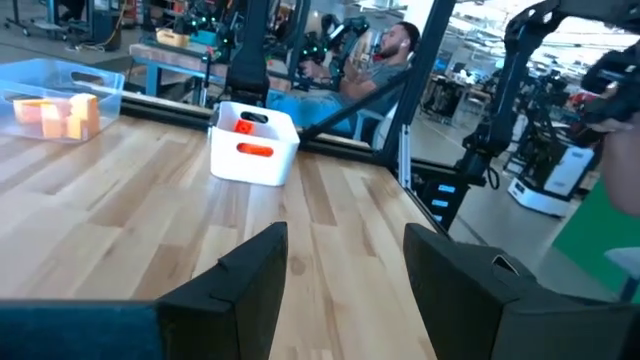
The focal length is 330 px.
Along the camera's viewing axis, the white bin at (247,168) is 52.5 cm out.
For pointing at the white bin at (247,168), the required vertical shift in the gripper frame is down.
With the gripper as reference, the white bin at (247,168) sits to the left.
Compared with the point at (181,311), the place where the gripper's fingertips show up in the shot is higher.
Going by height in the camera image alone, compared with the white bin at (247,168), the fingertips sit lower.
